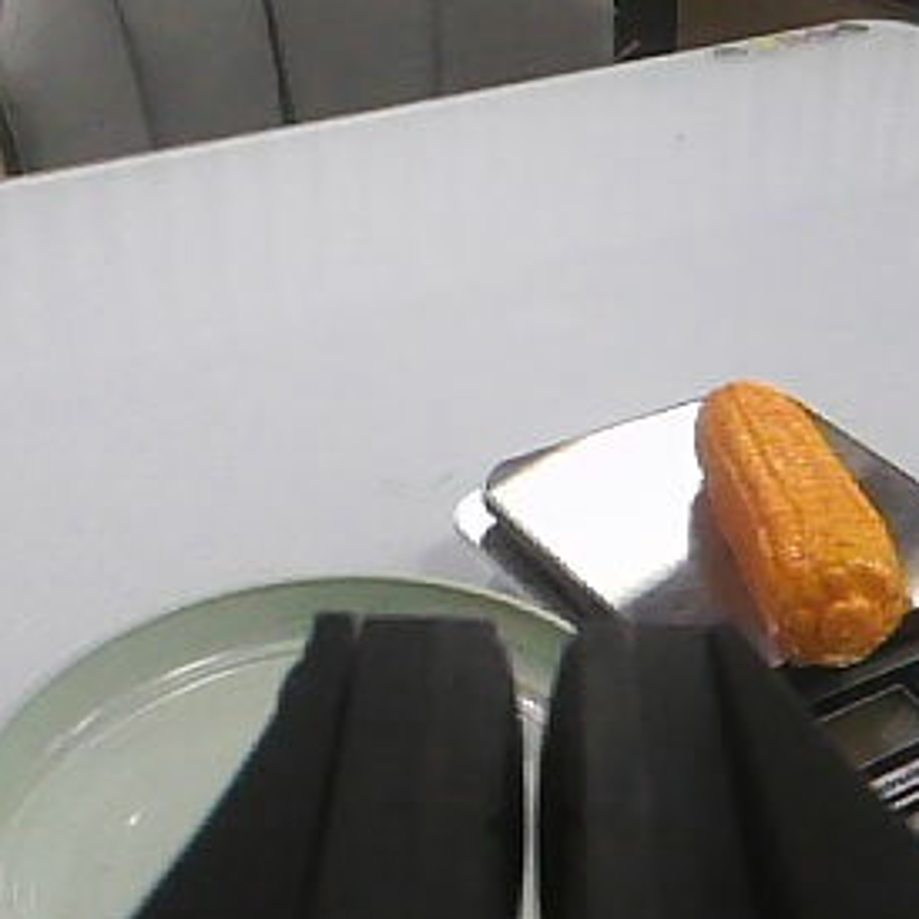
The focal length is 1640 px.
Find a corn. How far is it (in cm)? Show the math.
Pixel: (813, 545)
Opposite edges: (733, 552), (859, 489)
Size in the image = √((859 - 733)² + (552 - 489)²) = 141 px
True size ≈ 4.2 cm
Depth = focal length · true size / size in the image = 1640 · 4.2 / 141 = 48.9 cm
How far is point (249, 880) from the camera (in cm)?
8.3
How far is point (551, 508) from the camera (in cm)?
55.2
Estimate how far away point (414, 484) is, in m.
0.64
